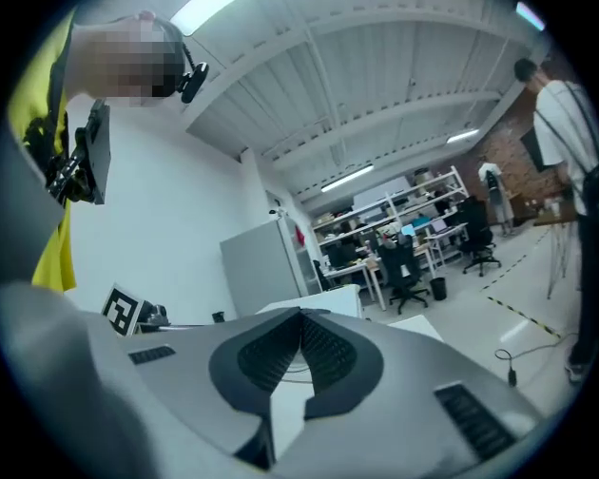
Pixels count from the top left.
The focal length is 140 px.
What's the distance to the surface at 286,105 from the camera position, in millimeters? 1361 mm
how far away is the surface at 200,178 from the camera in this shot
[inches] 44.5 in
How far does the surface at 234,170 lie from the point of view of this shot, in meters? 1.681 m
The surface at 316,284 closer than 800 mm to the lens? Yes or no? no
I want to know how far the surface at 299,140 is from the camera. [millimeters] 2023 mm
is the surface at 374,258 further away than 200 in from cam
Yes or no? no
